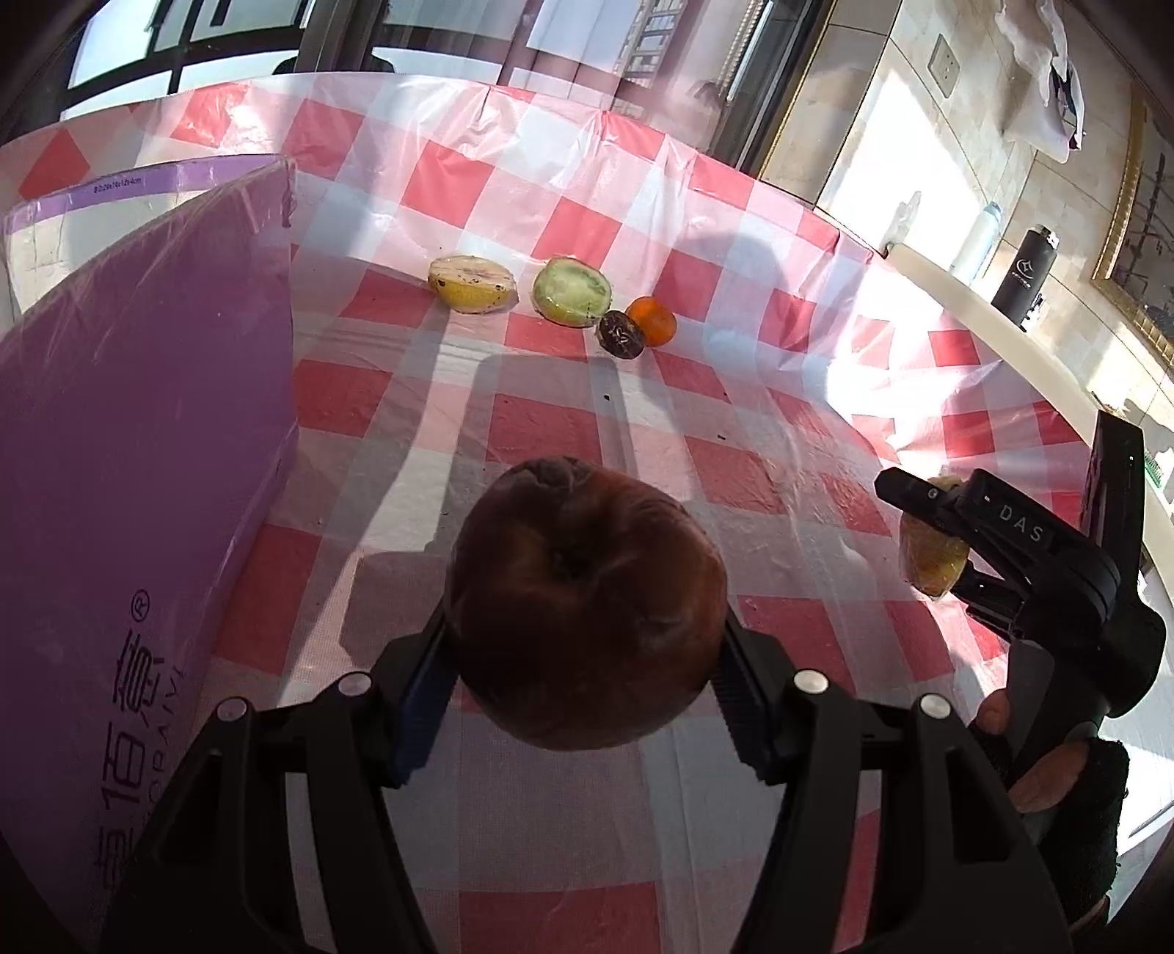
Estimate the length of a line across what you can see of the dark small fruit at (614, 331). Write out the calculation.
Real size ≈ 3.6 cm
Edges: (601, 318), (638, 355)
Size in pixels = √((638 - 601)² + (355 - 318)²) = 52 px
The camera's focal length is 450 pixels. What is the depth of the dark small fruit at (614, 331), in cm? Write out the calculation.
Depth = focal length × real size / size in pixels = 450 × 3.6 / 52 = 31.2 cm
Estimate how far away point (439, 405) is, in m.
0.215
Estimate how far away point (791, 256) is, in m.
0.347
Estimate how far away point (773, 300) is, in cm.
37.4
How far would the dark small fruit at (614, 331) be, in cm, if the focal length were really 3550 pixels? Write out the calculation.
Depth = focal length × real size / size in pixels = 3550 × 3.6 / 52 = 245.8 cm
